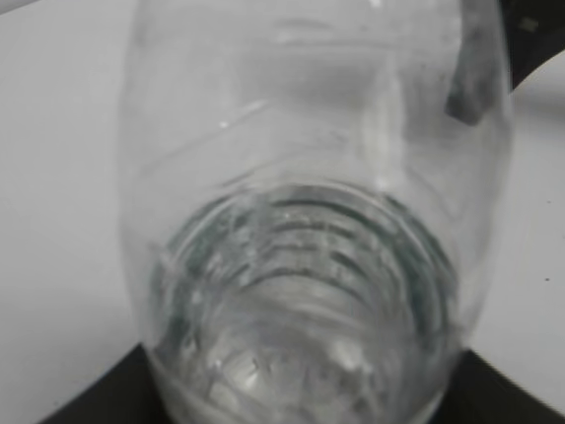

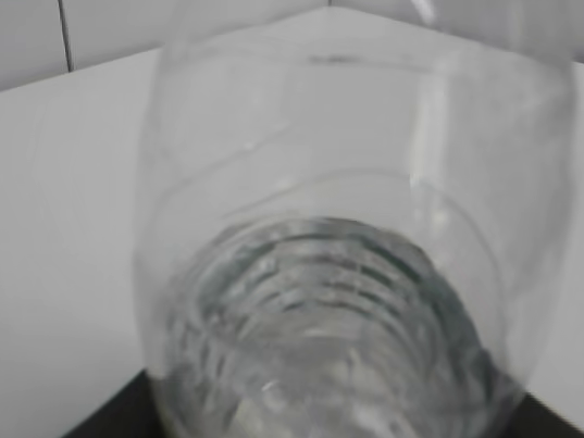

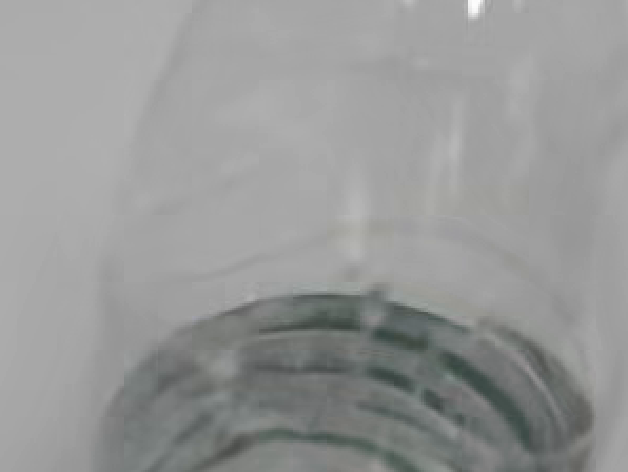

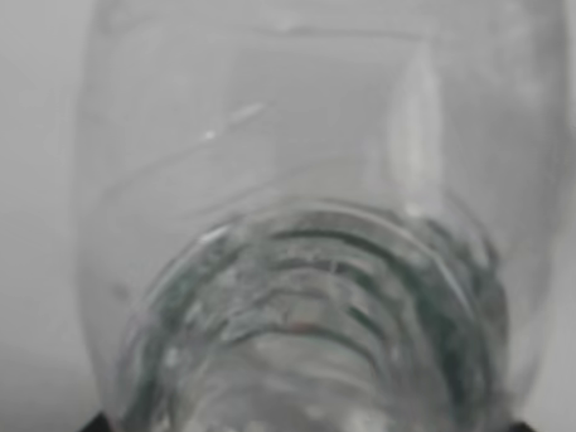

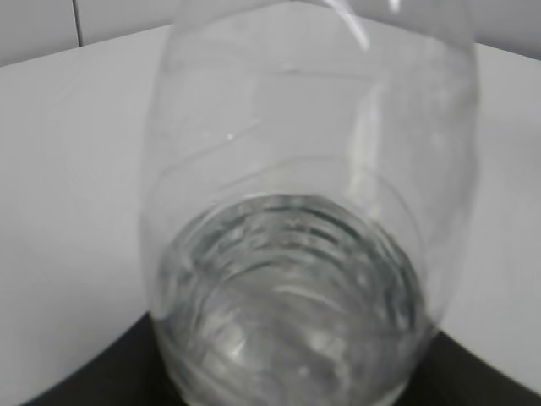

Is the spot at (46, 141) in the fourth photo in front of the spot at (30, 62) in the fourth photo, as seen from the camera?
Yes

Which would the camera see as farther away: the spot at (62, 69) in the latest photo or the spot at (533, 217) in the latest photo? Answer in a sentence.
Of the two, the spot at (62, 69) in the latest photo and the spot at (533, 217) in the latest photo, the farther is the spot at (62, 69) in the latest photo.

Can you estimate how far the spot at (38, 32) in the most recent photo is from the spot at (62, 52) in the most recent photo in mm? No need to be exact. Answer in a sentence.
Between the spot at (62, 52) in the most recent photo and the spot at (38, 32) in the most recent photo, the distance is 29 mm.

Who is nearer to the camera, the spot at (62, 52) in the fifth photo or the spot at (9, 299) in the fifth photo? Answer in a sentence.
Between the spot at (62, 52) in the fifth photo and the spot at (9, 299) in the fifth photo, the one that comes first in depth is the spot at (9, 299) in the fifth photo.

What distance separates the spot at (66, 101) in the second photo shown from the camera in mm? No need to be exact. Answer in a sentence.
The spot at (66, 101) in the second photo shown has a depth from the camera of 357 mm.

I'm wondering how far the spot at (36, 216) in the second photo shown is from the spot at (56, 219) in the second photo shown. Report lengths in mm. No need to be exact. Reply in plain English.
Straight-line distance, the spot at (56, 219) in the second photo shown to the spot at (36, 216) in the second photo shown: 9 mm.

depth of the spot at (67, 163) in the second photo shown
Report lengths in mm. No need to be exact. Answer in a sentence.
The spot at (67, 163) in the second photo shown sits 294 mm from the camera.

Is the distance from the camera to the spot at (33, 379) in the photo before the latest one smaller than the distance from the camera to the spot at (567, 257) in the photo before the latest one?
Yes

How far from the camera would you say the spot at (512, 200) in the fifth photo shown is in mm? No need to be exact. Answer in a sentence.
The camera sees the spot at (512, 200) in the fifth photo shown at a depth of 258 mm.

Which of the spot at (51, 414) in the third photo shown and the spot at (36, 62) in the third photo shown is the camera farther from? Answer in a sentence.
Of the spot at (51, 414) in the third photo shown and the spot at (36, 62) in the third photo shown, the more remote from the camera is the spot at (36, 62) in the third photo shown.

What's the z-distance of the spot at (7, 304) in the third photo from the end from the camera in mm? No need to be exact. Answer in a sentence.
From where the picture was taken, the spot at (7, 304) in the third photo from the end is about 258 mm away.

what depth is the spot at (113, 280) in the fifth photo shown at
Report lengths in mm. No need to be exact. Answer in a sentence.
The spot at (113, 280) in the fifth photo shown is at a depth of 177 mm.

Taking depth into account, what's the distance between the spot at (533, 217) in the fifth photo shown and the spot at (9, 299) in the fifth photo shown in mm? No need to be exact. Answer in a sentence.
Measured in 3D, the distance from the spot at (533, 217) in the fifth photo shown to the spot at (9, 299) in the fifth photo shown is 270 mm.

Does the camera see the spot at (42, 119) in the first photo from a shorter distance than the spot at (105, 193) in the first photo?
No

